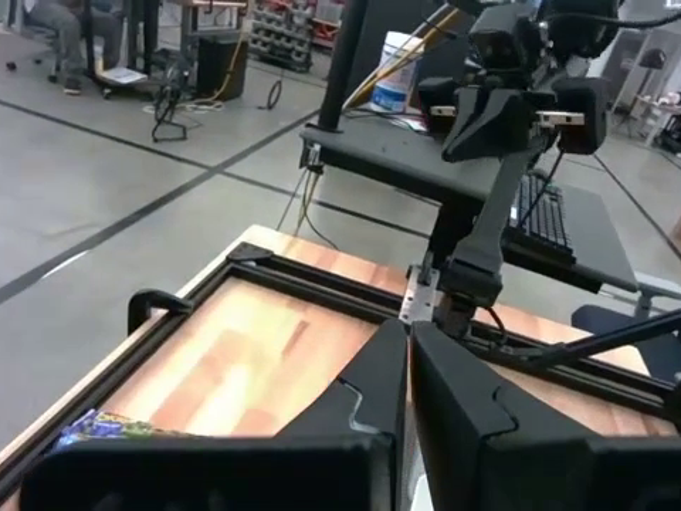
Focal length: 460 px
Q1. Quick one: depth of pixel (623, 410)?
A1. Approximately 2.2 ft

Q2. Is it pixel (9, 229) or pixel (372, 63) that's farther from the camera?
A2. Pixel (9, 229)

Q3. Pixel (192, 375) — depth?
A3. Approximately 1.8 ft

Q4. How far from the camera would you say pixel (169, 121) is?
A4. Approximately 11.8 ft

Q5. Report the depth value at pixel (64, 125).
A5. Approximately 10.5 ft

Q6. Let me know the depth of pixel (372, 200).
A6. Approximately 10.7 ft

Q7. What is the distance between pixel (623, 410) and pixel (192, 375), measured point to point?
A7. Approximately 2.0 ft

